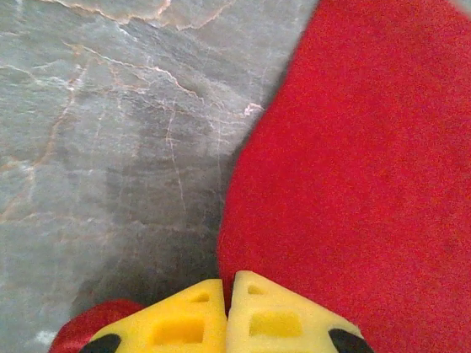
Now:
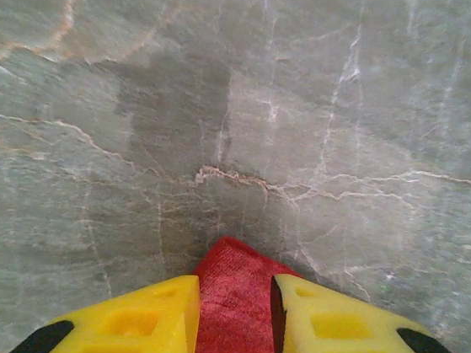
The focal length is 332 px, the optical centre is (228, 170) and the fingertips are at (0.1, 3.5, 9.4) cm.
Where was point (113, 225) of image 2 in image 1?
[187, 143]
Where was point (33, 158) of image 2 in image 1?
[137, 92]
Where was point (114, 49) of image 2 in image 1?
[195, 20]
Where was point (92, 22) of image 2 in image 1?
[182, 2]
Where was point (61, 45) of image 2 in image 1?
[162, 17]
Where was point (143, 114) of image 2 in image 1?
[212, 64]
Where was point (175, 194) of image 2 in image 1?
[230, 122]
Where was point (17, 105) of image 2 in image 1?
[130, 55]
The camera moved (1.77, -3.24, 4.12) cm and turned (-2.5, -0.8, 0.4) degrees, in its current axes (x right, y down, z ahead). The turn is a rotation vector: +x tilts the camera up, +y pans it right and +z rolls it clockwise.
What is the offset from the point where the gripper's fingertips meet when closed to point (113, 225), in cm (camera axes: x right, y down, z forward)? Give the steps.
In image 1: (187, 143)
Lens distortion: small
Corrected for the turn = (187, 143) rotated by (2.5, 0.8, -0.4) degrees = (191, 129)
Shift in y = 129 - 225 = -96 px
Pixels from centre = 129 - 170 = -41 px
Depth = (focal length · move down - pixels from centre · move ahead) / shift = (332 · (-3.24) - (-41) · 4.12) / (-96) = (-1075.68 - (-168.92)) / (-96) = -906.76 / (-96) = 9.4 cm
Right of the camera = (x - centre x) · depth / focal length = (113 - 228) · 9.4 / 332 = -3.3 cm
Down from the camera = (y - centre y) · depth / focal length = (225 - 170) · 9.4 / 332 = 1.6 cm
From the fingertips = (right, down, depth) - fingertips = (-3.3, 1.6, 9.4) - (0.1, 3.5, 9.4) = (-3.4, -1.9, 0.0) cm
If I closed now, would that point be between the fingertips? maybe
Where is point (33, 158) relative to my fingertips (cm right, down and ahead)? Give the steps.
In image 1: (137, 92)
Lens distortion: small
Corrected for the turn = (137, 92) rotated by (2.5, 0.8, -0.4) degrees = (140, 78)
Shift in x = 140 - 33 = 107 px
Pixels from centre = 140 - 228 = -88 px
Depth = (focal length · move right - pixels from centre · move ahead) / shift = (332 · 1.77 - (-88) · 4.12) / 107 = (587.64 - (-362.56)) / 107 = 950.2 / 107 = 8.9 cm
Right of the camera = (x - centre x) · depth / focal length = (33 - 228) · 8.9 / 332 = -5.2 cm
Down from the camera = (y - centre y) · depth / focal length = (158 - 170) · 8.9 / 332 = -0.3 cm
From the fingertips = (right, down, depth) - fingertips = (-5.2, -0.3, 8.9) - (0.1, 3.5, 9.4) = (-5.3, -3.8, -0.5) cm
If I closed now, would that point be between the fingertips? no
